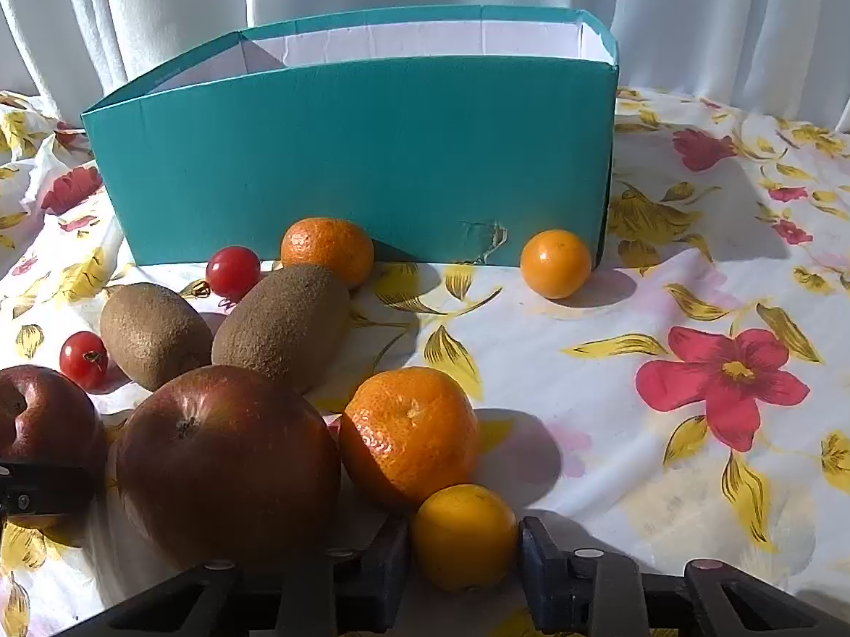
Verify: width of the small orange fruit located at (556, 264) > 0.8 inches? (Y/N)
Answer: Y
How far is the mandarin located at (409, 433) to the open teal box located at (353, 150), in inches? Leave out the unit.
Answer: 5.7
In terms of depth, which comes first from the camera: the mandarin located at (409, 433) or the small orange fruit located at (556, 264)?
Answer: mandarin
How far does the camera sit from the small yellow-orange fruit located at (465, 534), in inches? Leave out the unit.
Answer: 5.0
